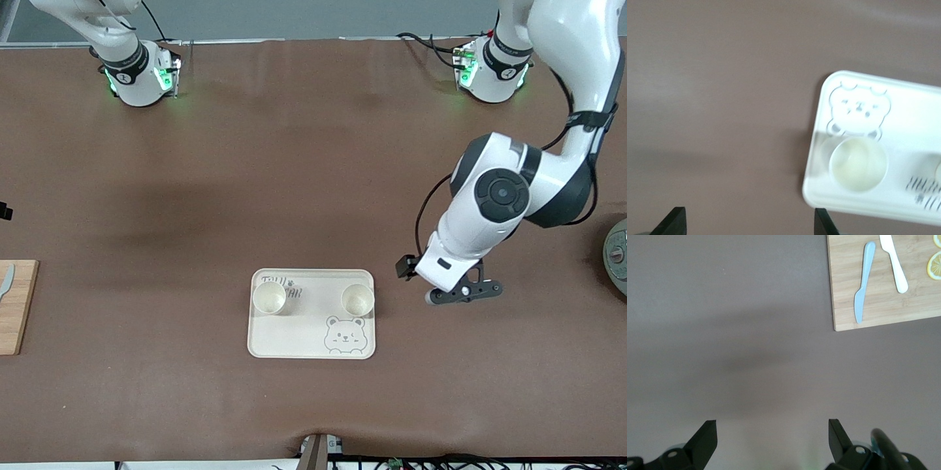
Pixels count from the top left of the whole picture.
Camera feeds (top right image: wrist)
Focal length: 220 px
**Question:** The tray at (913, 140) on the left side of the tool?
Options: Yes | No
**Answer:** No

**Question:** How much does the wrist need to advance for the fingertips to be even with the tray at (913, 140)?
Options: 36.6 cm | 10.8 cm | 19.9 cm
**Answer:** 19.9 cm

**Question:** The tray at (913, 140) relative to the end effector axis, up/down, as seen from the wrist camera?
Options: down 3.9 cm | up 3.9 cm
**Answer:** up 3.9 cm

